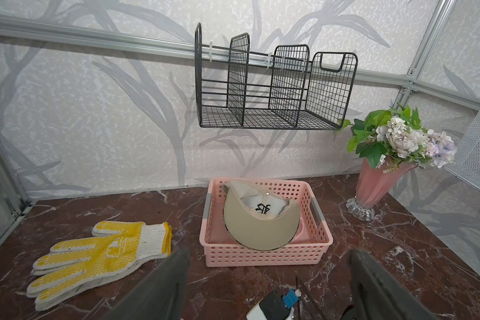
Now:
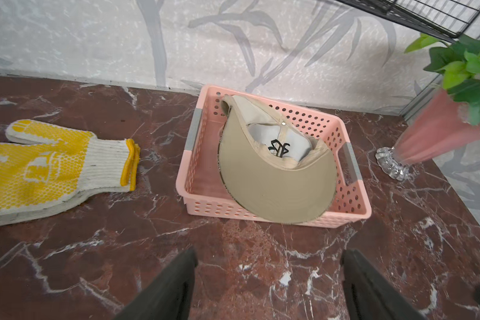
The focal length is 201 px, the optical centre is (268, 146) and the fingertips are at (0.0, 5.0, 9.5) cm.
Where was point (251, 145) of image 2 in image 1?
[244, 209]
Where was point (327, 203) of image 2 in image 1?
[293, 233]
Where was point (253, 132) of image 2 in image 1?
[244, 201]
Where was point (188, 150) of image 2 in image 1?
[204, 218]
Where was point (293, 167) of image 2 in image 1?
[272, 218]
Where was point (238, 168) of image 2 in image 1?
[237, 222]
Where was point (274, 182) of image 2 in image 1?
[260, 228]
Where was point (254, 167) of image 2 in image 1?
[246, 221]
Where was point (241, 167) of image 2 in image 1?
[239, 222]
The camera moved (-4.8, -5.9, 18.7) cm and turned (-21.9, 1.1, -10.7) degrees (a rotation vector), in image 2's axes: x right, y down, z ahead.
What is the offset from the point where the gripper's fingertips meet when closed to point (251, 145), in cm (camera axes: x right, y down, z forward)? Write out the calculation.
In image 1: (244, 209)
Lens distortion: small, but non-square pixels can throw off triangulation
Depth ≈ 29.1 cm
Right of the camera = (x − centre x) × depth ÷ focal length = (251 − 268) × 29.1 ÷ 201 = -2.5 cm
Down from the camera = (y − centre y) × depth ÷ focal length = (145 − 146) × 29.1 ÷ 201 = -0.1 cm
From the fingertips = (right, down, depth) − fingertips = (-2.5, -0.1, 29.1) − (0.0, 5.0, 9.5) = (-2.5, -5.1, 19.6) cm
Between the fingers? no
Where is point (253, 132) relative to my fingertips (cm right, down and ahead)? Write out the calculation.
In image 1: (244, 201)
Lens distortion: small, but non-square pixels can throw off triangulation
Depth ≈ 33.4 cm
Right of the camera ≈ -2.5 cm
Down from the camera ≈ -2.1 cm
From the fingertips = (right, down, depth) − fingertips = (-2.5, -2.1, 33.4) − (0.0, 5.0, 9.5) = (-2.5, -7.1, 23.9) cm
Between the fingers? no
